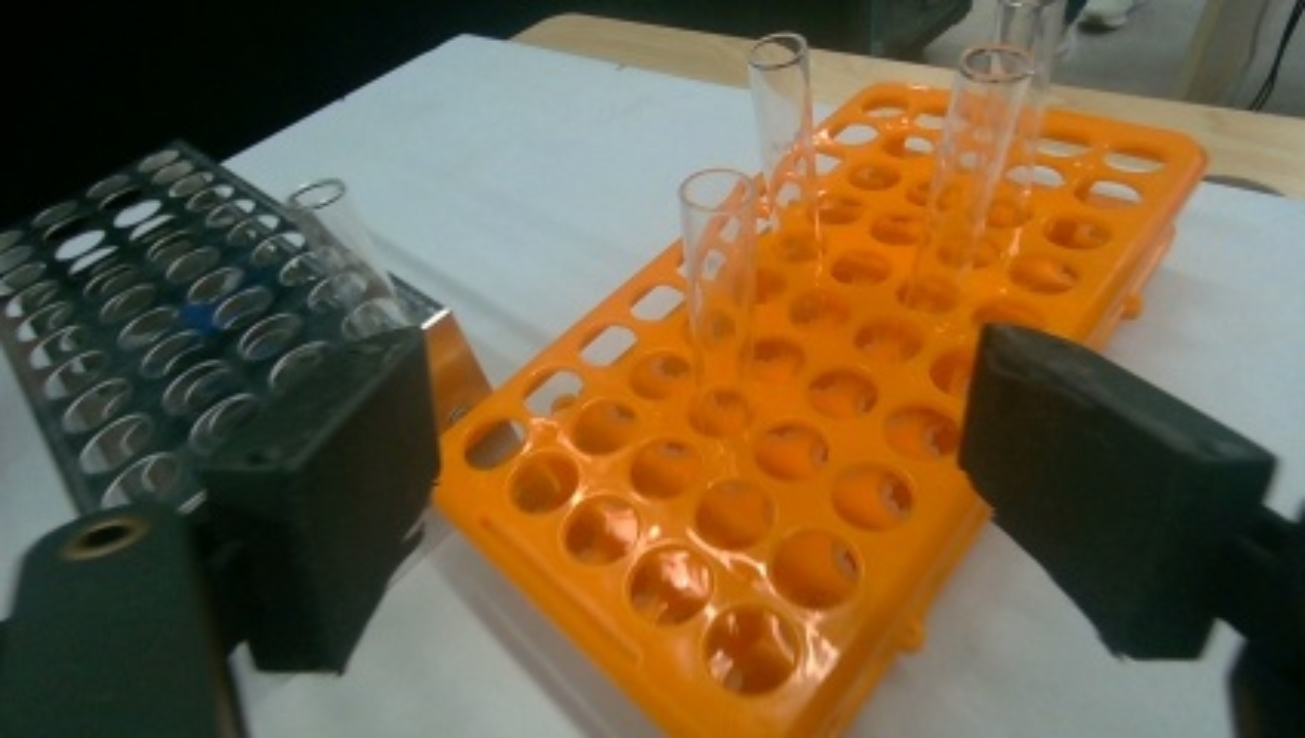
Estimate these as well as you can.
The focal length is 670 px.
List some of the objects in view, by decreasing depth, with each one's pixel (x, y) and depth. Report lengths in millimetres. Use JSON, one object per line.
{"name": "glass test tube", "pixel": [358, 287], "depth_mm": 188}
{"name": "glass test tube", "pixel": [777, 63], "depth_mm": 164}
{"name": "orange test tube rack", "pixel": [755, 564], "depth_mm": 147}

